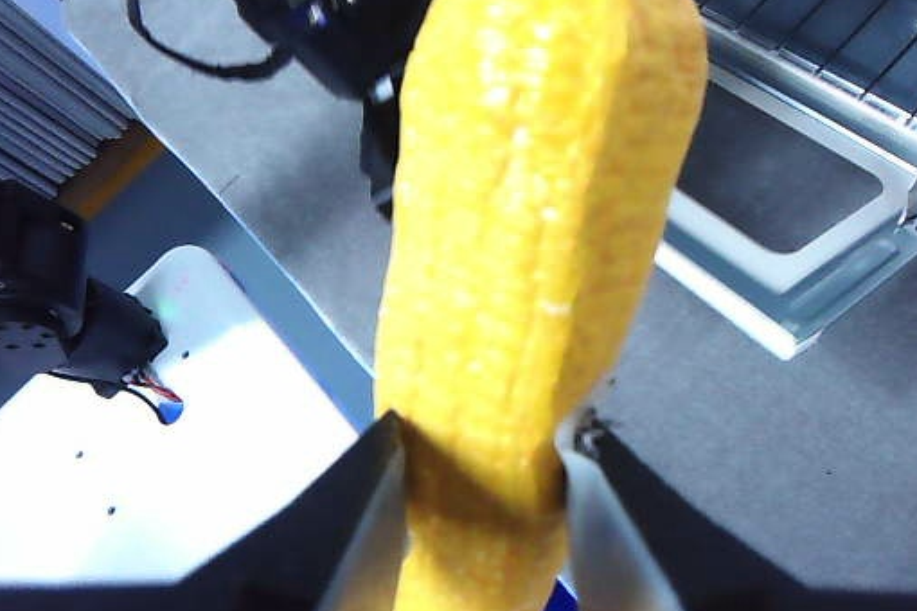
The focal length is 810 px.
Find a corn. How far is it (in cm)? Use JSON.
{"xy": [534, 225], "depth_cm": 10.1}
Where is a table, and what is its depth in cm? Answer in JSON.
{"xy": [908, 442], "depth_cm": 38.7}
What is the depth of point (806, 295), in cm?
42.9
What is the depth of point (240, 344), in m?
0.534
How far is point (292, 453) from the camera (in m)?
0.490
